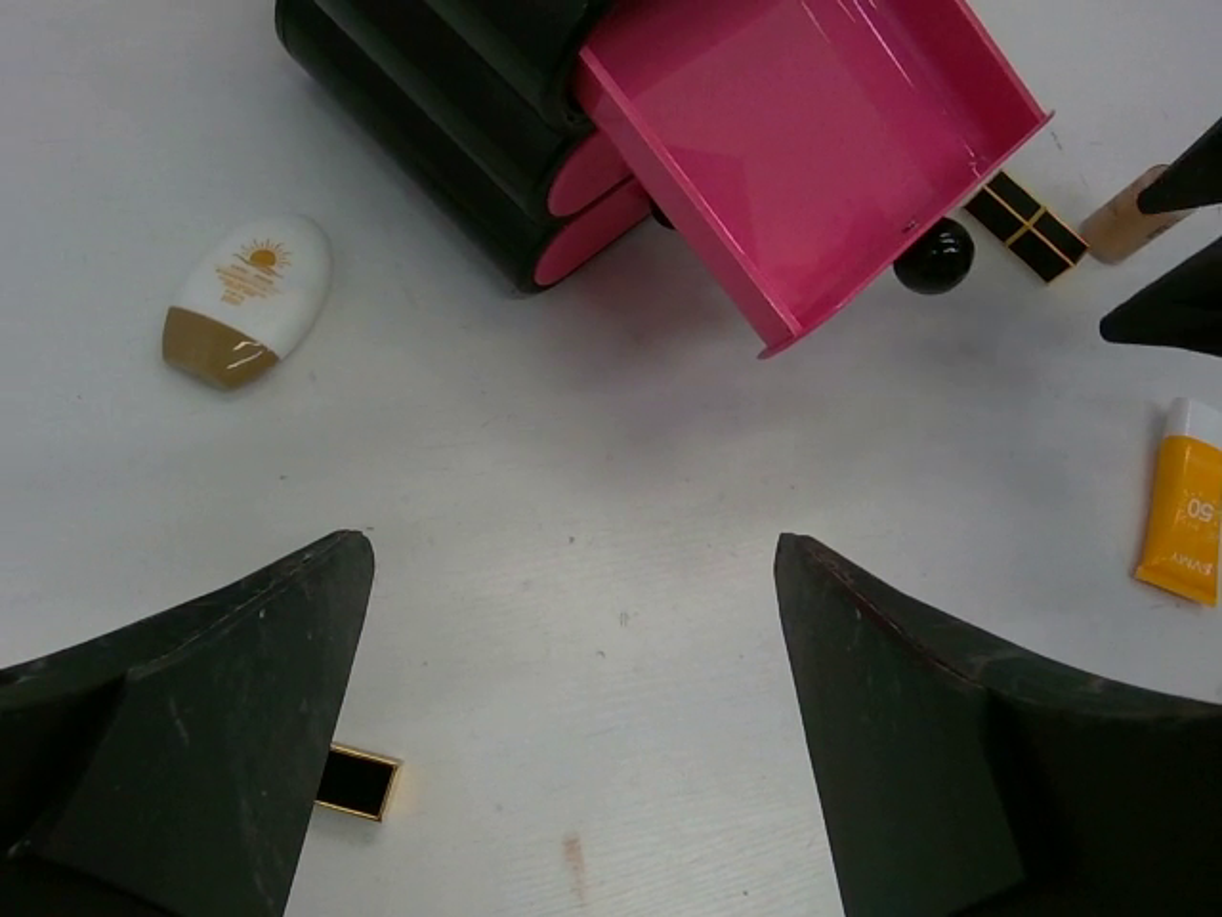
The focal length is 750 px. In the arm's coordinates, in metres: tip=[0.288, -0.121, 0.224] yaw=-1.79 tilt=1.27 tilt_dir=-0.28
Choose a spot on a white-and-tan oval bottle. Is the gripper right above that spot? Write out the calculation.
White-and-tan oval bottle: pixel (251, 298)
Spot straight below the gripper: (495, 667)
Error right in the image ≈ -0.125 m
Error up in the image ≈ 0.161 m
Image right, in the arm's axes = (cos(yaw), sin(yaw)) = (cos(-1.79), sin(-1.79)) = (-0.217, -0.976)
Image up, in the arm's axes = (-sin(yaw), cos(yaw)) = (0.976, -0.217)
Move = error right · image right + error up · image up = -0.125 · (-0.217, -0.976) + 0.161 · (0.976, -0.217) = (0.184, 0.087) m
Target = tip + move = (0.288, -0.121) + (0.184, 0.087) = (0.472, -0.034) m
Distance to move = √(0.184² + 0.087²) = 0.204 m
Lined up (within 0.02 m)? 0.204 ≥ 0.02, so no
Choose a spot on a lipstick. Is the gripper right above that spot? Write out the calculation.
Lipstick: pixel (1026, 224)
Spot straight below the gripper: (495, 667)
Error right in the image ≈ 0.305 m
Error up in the image ≈ 0.266 m
Image right, in the arm's axes = (cos(yaw), sin(yaw)) = (cos(-1.79), sin(-1.79)) = (-0.217, -0.976)
Image up, in the arm's axes = (-sin(yaw), cos(yaw)) = (0.976, -0.217)
Move = error right · image right + error up · image up = 0.305 · (-0.217, -0.976) + 0.266 · (0.976, -0.217) = (0.193, -0.355) m
Target = tip + move = (0.288, -0.121) + (0.193, -0.355) = (0.481, -0.476) m
Distance to move = √(0.193² + (-0.355)²) = 0.404 m
Lined up (within 0.02 m)? 0.404 ≥ 0.02, so no
